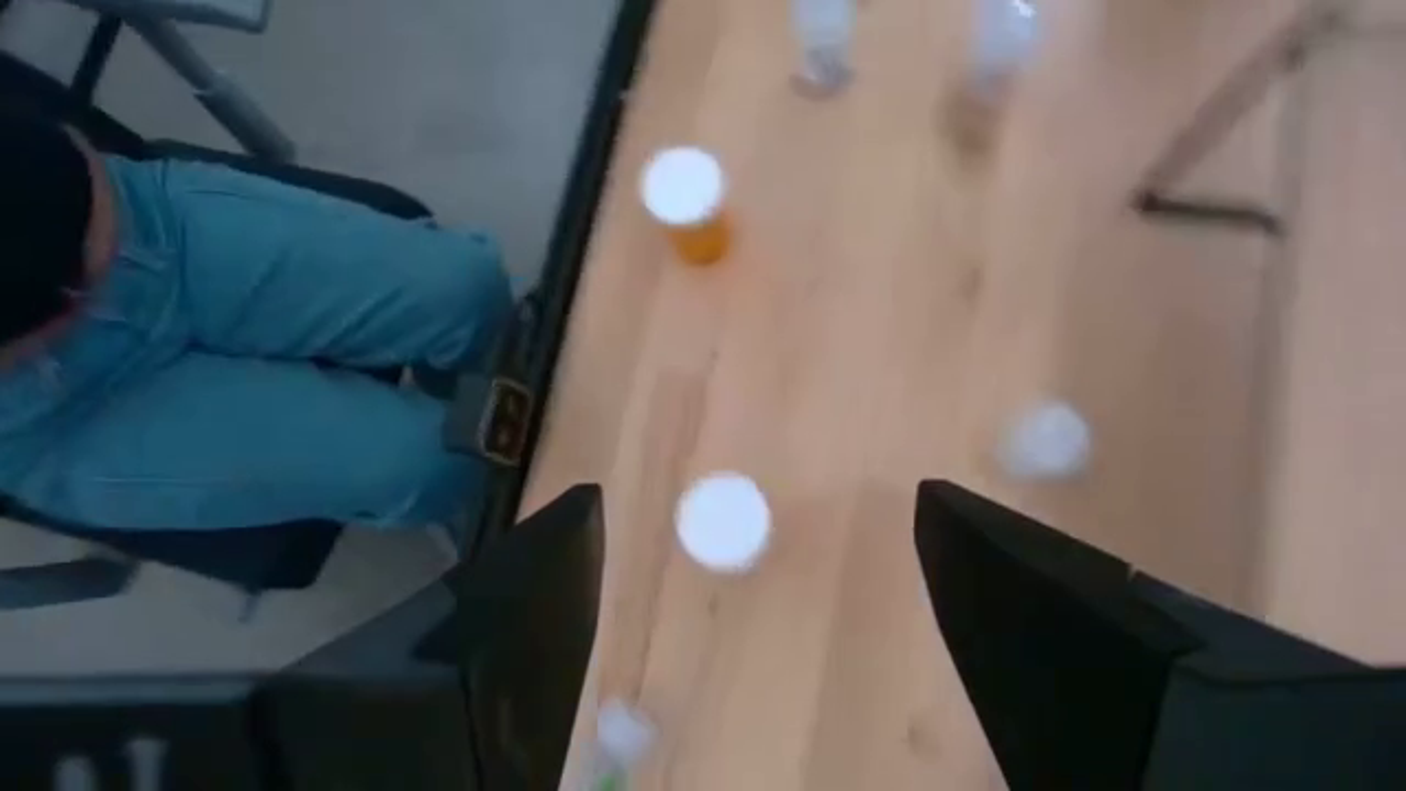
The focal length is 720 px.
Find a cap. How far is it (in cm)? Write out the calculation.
Position in the image: (726, 515)
Opposite edges: (723, 473), (723, 572)
Size in pixels = 572 − 473 = 99 px
Actual size ≈ 4.6 cm
Depth = focal length × actual size / size in pixels = 720 × 4.6 / 99 = 33.5 cm
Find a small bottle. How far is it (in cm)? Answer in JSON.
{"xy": [818, 80], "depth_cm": 45.3}
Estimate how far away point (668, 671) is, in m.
0.394
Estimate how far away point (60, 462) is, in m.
0.611
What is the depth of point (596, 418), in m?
0.433
